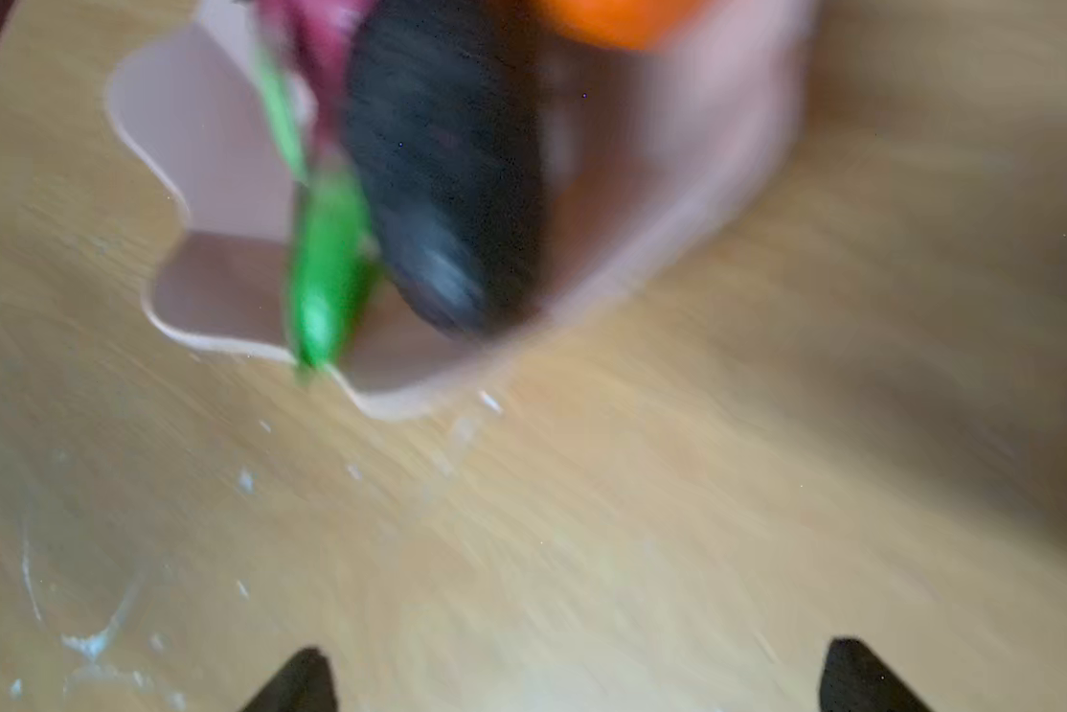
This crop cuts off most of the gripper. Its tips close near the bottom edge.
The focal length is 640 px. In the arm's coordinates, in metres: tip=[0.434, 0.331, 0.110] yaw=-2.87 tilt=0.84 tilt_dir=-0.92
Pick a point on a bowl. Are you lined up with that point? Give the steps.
Bowl: pixel (671, 128)
Spot straight below the gripper: (691, 610)
Gap right in the image ≈ 0.006 m (as if seen from straight overhead; perspective puts the point's pixel left of the landing spot)
Gap up in the image ≈ 0.124 m
Image right, in the arm's axes = (cos(yaw), sin(yaw)) = (cos(-2.87), sin(-2.87)) = (-0.963, -0.268)
Image up, in the arm's axes = (-sin(yaw), cos(yaw)) = (0.268, -0.963)
Move = gap right × image right + gap up × image up = 0.006 × (-0.963, -0.268) + 0.124 × (0.268, -0.963) = (0.027, -0.121) m
New position = tip + move = (0.434, 0.331) + (0.027, -0.121) = (0.461, 0.210) m
Length of the move = √(0.027² + (-0.121)²) = 0.124 m
Lined up (within 0.02 m)? 0.124 ≥ 0.02, so no
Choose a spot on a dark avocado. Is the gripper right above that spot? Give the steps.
Dark avocado: pixel (442, 108)
Spot straight below the gripper: (691, 610)
Gap right in the image ≈ -0.028 m
Gap up in the image ≈ 0.097 m
Image right, in the arm's axes = (cos(yaw), sin(yaw)) = (cos(-2.87), sin(-2.87)) = (-0.963, -0.268)
Image up, in the arm's axes = (-sin(yaw), cos(yaw)) = (0.268, -0.963)
Move = gap right × image right + gap up × image up = -0.028 × (-0.963, -0.268) + 0.097 × (0.268, -0.963) = (0.053, -0.086) m
New position = tip + move = (0.434, 0.331) + (0.053, -0.086) = (0.487, 0.245) m
Length of the move = √(0.053² + (-0.086)²) = 0.101 m
Lined up (within 0.02 m)? 0.101 ≥ 0.02, so no
